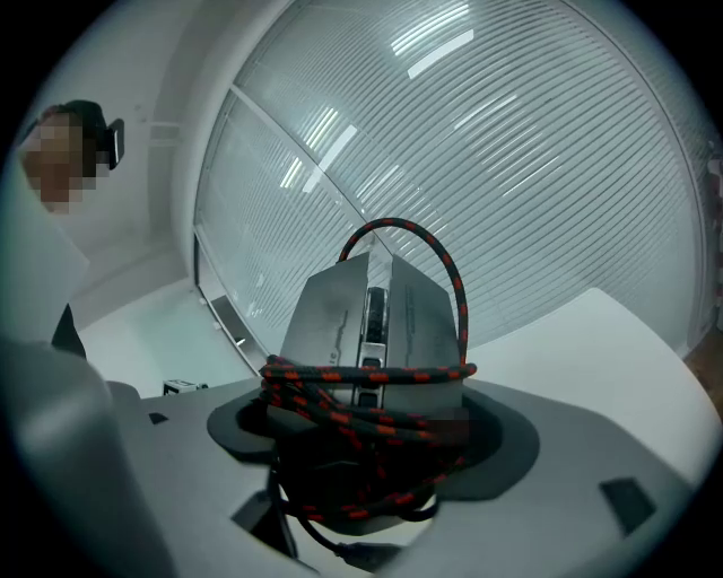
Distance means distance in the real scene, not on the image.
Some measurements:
The segment joining the spot at (471, 216) and the spot at (489, 211) has a length of 4.9 cm.
The segment joining the spot at (374, 190) and the spot at (232, 168) has a length of 91.1 cm.
The segment joining the spot at (223, 270) and the spot at (206, 276) has a length of 92.2 cm.
Checking the spot at (206, 276) against the spot at (489, 211), the one with less depth is the spot at (489, 211).
Relative to the camera, the spot at (471, 216) sits at a depth of 37.7 cm.
